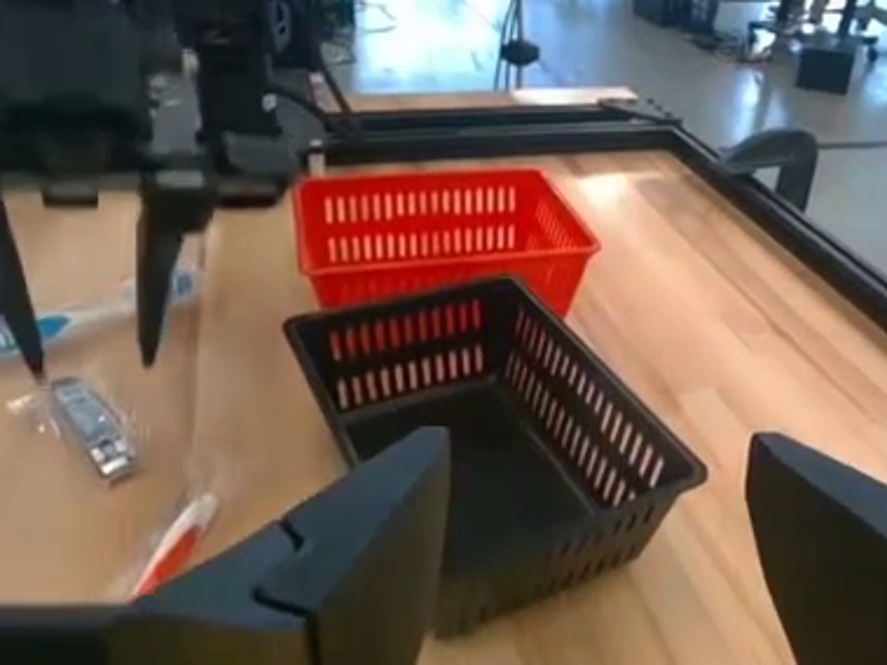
Give me the fingertip distance to the clipper at (94, 434). Give it in cm. Tell me briefly.
Answer: The separation between the fingertips and the clipper at (94, 434) measures 30.5 cm.
